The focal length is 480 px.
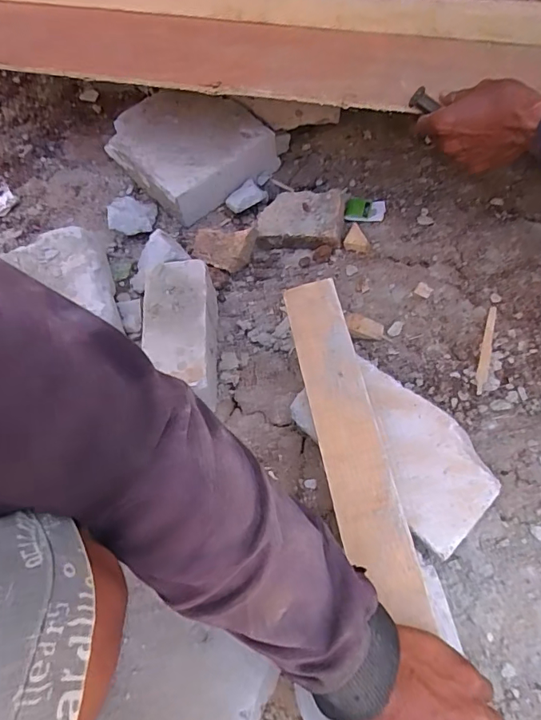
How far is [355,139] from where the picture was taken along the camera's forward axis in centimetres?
79.2

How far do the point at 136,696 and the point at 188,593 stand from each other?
24.1 centimetres

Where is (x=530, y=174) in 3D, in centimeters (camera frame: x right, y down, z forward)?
(35.7, -25.6, 64.0)

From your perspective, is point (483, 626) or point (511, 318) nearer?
point (483, 626)

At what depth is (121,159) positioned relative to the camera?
30.14 inches

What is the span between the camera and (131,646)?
0.435m

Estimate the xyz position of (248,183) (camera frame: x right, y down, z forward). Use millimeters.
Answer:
(-35, -285, 752)

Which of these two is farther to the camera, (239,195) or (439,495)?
(239,195)

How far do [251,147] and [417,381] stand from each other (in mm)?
441

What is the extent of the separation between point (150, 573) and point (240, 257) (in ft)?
1.635

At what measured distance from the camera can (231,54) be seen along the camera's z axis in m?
0.676

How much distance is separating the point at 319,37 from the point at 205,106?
214mm

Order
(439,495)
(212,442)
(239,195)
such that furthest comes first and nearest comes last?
(239,195) > (439,495) > (212,442)

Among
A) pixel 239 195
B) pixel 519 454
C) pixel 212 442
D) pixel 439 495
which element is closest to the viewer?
pixel 212 442

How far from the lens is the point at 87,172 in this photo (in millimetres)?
839

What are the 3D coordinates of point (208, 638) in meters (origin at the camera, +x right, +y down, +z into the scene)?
(-0.052, 0.237, 0.425)

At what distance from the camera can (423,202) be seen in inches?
27.01

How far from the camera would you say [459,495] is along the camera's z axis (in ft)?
1.415

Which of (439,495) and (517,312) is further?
(517,312)

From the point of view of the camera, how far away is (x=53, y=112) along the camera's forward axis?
38.63 inches

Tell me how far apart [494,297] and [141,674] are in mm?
550

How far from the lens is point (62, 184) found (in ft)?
2.715

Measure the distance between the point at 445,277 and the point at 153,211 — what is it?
467 millimetres
